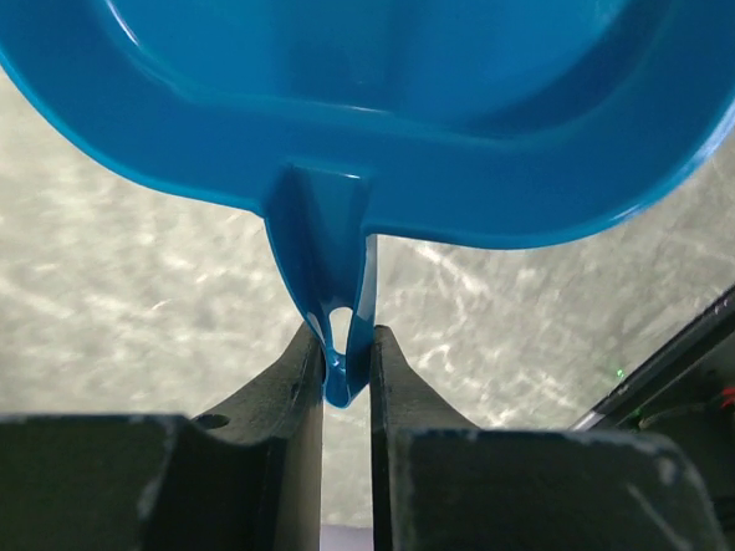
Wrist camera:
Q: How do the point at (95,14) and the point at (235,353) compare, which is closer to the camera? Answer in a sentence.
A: When the point at (95,14) and the point at (235,353) are compared by distance to the camera, the closer is the point at (95,14).
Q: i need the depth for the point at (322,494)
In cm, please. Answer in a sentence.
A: The distance from the camera to the point at (322,494) is 39 cm.
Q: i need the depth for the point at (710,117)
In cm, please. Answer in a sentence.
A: The z-distance from the camera to the point at (710,117) is 7 cm.
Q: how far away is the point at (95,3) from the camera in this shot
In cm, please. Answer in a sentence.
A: From the lens, the point at (95,3) is about 10 cm away.
